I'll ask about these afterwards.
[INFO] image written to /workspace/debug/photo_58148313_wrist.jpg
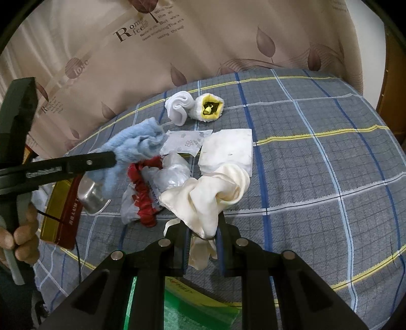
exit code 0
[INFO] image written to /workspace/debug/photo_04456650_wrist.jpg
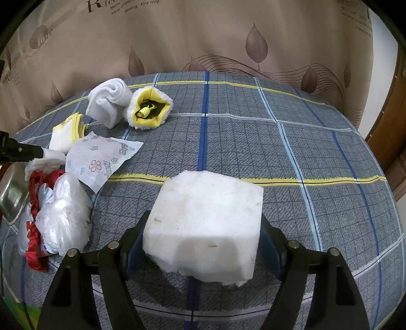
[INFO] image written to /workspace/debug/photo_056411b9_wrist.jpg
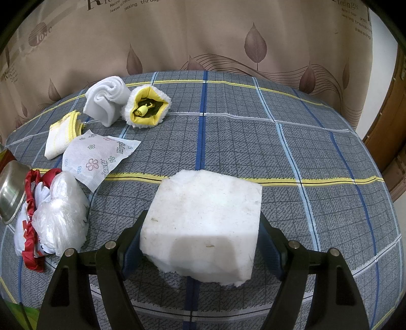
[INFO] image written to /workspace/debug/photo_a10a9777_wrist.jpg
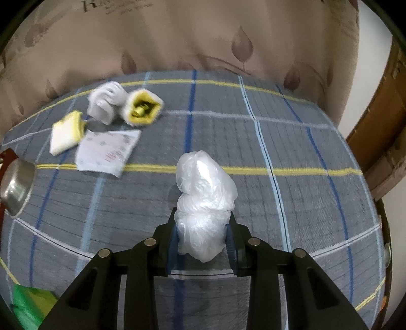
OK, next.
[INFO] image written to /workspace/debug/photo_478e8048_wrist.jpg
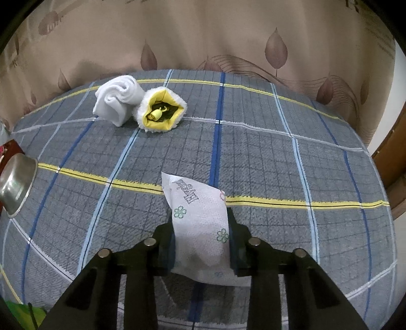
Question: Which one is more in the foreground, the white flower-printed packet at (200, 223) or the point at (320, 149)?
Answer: The white flower-printed packet at (200, 223).

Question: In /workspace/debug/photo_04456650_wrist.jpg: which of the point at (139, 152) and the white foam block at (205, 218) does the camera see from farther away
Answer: The point at (139, 152).

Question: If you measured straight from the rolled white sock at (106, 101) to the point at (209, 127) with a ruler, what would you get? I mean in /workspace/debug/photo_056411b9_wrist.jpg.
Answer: Approx. 13.2 centimetres.

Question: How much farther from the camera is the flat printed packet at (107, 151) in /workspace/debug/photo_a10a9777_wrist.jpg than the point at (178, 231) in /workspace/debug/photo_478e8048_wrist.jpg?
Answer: 7.2 centimetres.

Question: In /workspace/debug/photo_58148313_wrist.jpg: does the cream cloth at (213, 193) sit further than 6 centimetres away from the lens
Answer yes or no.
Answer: Yes.

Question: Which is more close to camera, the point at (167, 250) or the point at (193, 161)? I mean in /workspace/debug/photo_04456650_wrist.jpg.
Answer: The point at (167, 250).

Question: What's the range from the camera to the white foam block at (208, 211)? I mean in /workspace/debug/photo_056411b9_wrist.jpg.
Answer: Approx. 9.6 centimetres.

